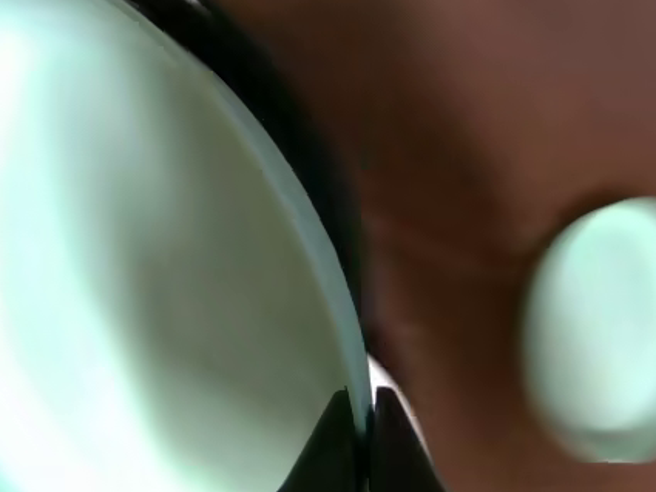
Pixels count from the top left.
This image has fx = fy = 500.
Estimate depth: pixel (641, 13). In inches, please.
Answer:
Its depth is about 15.1 inches.
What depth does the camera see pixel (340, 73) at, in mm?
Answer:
Approximately 288 millimeters.
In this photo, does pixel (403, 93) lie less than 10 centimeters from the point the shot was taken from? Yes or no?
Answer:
No.
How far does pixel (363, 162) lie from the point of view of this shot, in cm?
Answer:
Depth: 29.2 centimeters.
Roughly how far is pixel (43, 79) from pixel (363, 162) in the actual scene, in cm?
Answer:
My estimate is 18.6 centimeters.
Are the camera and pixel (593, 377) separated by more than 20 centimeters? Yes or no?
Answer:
Yes.
